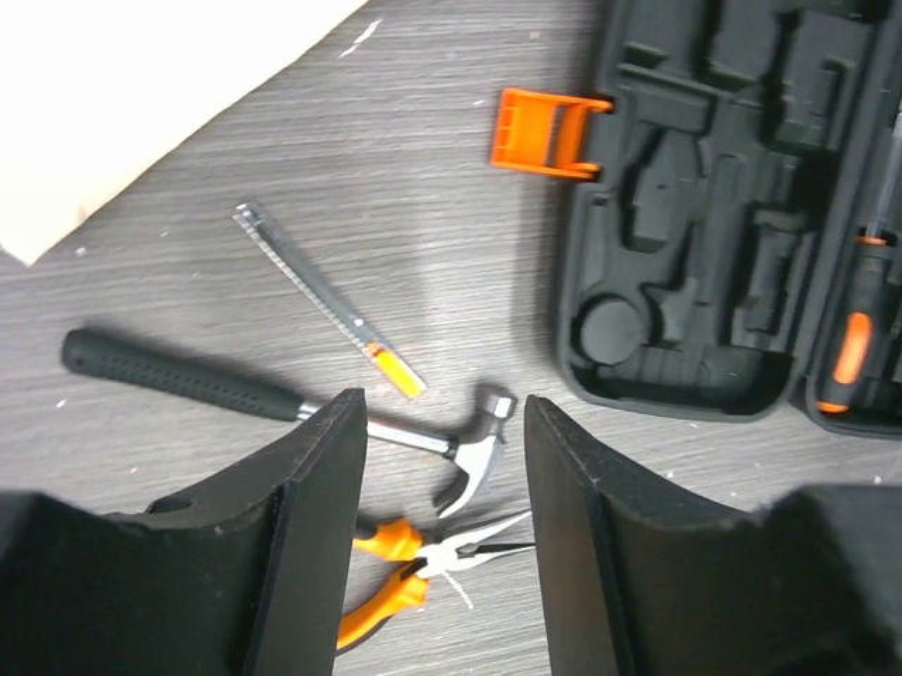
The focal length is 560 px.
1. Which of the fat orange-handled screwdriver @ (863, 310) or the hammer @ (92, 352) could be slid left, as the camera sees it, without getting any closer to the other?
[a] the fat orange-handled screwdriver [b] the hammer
[b]
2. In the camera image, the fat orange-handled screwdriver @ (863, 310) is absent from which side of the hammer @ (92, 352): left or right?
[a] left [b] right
[a]
